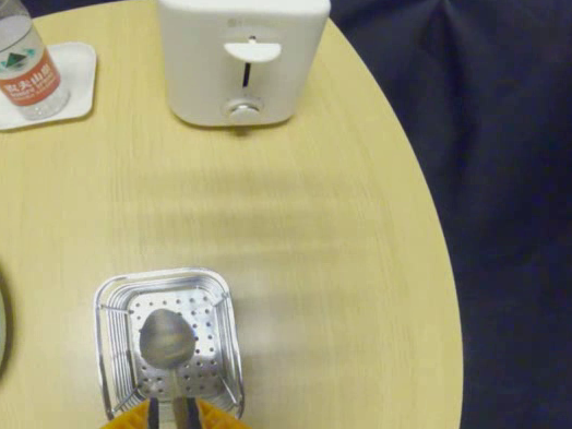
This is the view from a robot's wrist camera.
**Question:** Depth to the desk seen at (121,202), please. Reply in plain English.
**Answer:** Around 28.4 cm.

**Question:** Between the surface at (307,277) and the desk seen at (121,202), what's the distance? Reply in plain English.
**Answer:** Best guess: 17.9 cm.

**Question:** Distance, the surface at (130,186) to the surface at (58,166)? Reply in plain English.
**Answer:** ~7.9 cm

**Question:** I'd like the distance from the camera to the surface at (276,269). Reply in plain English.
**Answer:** It's 29.6 cm away.

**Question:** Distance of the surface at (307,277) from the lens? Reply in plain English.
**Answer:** 30.1 cm, roughly.

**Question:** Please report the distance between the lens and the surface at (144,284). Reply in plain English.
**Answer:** 25.6 cm, roughly.

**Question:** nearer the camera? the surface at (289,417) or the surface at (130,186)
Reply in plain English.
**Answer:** The surface at (289,417), I think.

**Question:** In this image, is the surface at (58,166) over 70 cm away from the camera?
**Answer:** no

